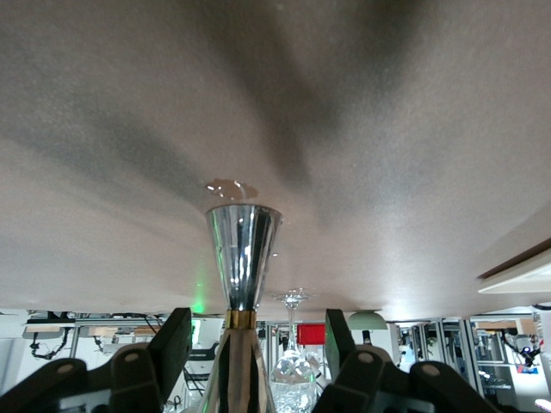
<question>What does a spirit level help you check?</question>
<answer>Whether a surface is level or plumb</answer>
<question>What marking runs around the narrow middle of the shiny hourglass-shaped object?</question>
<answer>A gold-coloured band</answer>
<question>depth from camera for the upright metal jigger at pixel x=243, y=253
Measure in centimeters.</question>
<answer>around 16.7 centimetres</answer>
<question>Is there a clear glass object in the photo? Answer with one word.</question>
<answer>Yes</answer>
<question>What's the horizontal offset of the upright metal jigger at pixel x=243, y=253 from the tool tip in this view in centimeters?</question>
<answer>left by 0.7 centimetres</answer>
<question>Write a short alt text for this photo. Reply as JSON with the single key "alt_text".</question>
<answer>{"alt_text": "Upside-down view of a shiny metal jigger on a pale surface between two black gripper fingers, with a clear glass behind it"}</answer>
